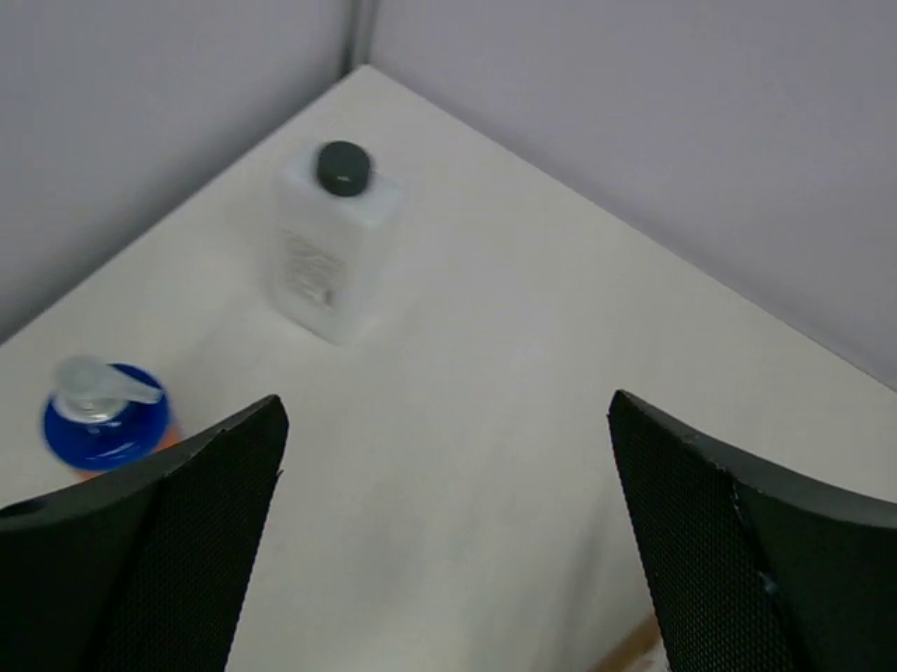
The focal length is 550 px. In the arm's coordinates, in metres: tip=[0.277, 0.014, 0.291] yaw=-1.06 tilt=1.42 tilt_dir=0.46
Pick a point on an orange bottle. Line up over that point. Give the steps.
Orange bottle: pixel (101, 420)
Spot straight below the gripper: (341, 561)
Error right in the image ≈ -0.121 m
Error up in the image ≈ 0.029 m
Image right, in the arm's axes = (cos(yaw), sin(yaw)) = (cos(-1.06), sin(-1.06)) = (0.489, -0.872)
Image up, in the arm's axes = (-sin(yaw), cos(yaw)) = (0.872, 0.489)
Move = error right * image right + error up * image up = -0.121 * (0.489, -0.872) + 0.029 * (0.872, 0.489) = (-0.034, 0.120) m
Target = tip + move = (0.277, 0.014) + (-0.034, 0.120) = (0.243, 0.134) m
Length of the move = sqrt((-0.034)^2 + 0.120^2) = 0.125 m
Lined up before the move (within 0.02 m)? 0.125 >= 0.02, so no
